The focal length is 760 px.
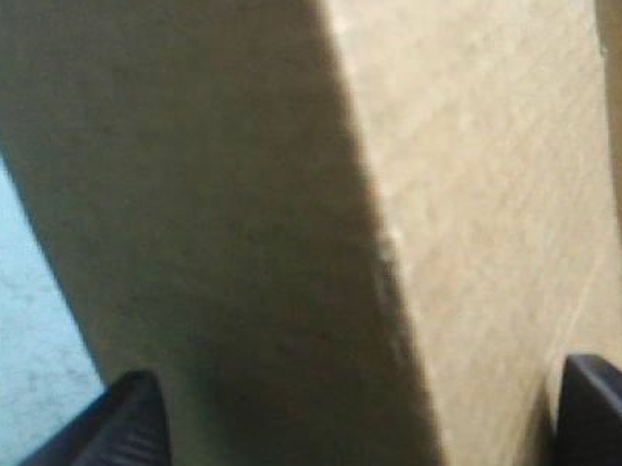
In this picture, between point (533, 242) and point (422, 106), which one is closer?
point (422, 106)

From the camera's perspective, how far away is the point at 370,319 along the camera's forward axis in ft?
0.270

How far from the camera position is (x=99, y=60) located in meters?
0.100

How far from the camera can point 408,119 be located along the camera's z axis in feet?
0.266

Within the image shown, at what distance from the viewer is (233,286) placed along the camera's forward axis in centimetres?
10.0

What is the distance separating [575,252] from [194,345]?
0.238 feet

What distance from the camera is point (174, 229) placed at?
10.5cm

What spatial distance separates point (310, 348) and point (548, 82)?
2.65 inches

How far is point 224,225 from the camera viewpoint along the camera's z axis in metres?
0.095

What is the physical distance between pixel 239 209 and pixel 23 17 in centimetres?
4.7

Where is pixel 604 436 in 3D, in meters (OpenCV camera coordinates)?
(0.038, 0.026, 0.097)

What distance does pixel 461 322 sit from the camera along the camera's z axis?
0.300 ft

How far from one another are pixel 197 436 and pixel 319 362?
4.7 cm

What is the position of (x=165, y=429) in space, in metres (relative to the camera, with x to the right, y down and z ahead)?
(-0.022, 0.030, 0.118)

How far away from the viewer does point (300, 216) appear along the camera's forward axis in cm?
8.3

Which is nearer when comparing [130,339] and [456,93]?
[456,93]

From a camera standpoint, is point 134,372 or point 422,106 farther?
point 134,372

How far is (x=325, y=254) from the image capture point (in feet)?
0.272

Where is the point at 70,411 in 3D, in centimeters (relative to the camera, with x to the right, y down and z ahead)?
(-12.0, 8.9, 39.2)

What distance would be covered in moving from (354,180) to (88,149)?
0.054 meters

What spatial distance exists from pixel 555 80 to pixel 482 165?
42mm
